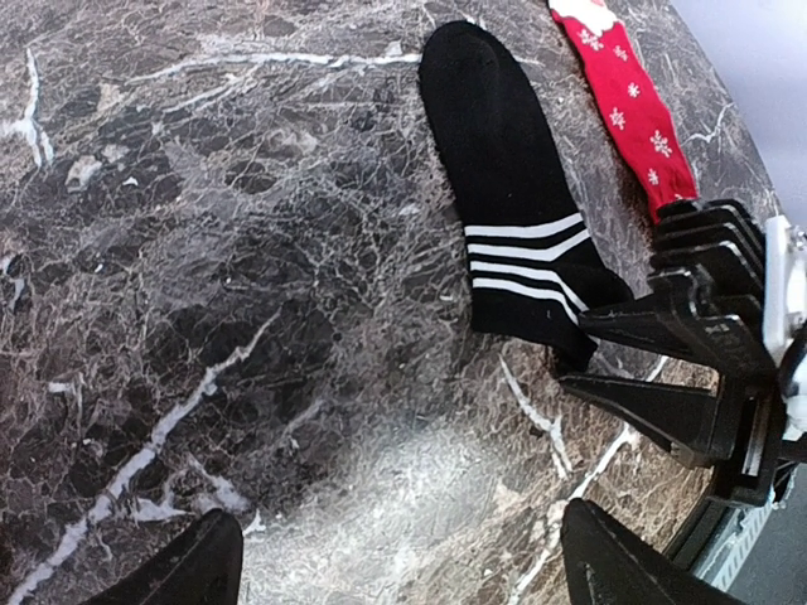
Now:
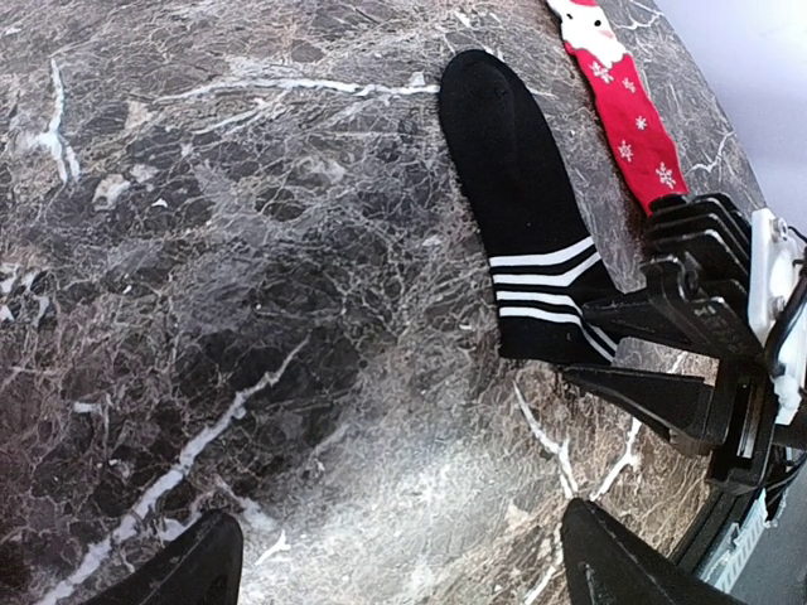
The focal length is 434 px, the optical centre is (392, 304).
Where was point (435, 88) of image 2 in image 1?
[413, 57]
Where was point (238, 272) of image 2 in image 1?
[208, 247]
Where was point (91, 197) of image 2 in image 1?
[64, 179]
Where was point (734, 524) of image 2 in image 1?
[740, 508]
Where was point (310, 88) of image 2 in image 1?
[282, 62]
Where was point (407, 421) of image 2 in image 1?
[385, 396]
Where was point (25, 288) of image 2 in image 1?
[2, 271]
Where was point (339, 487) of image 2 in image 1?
[315, 465]
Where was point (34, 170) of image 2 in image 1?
[10, 157]
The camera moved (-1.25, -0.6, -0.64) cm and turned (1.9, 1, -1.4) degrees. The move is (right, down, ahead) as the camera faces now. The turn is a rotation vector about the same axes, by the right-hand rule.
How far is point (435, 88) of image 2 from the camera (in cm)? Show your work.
In image 1: (413, 57)
Lens distortion: too large to triangulate
Depth by eye ≈ 20.8 cm
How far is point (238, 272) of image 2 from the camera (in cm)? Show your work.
In image 1: (208, 247)
Lens distortion: too large to triangulate
Depth by eye ≈ 15.5 cm
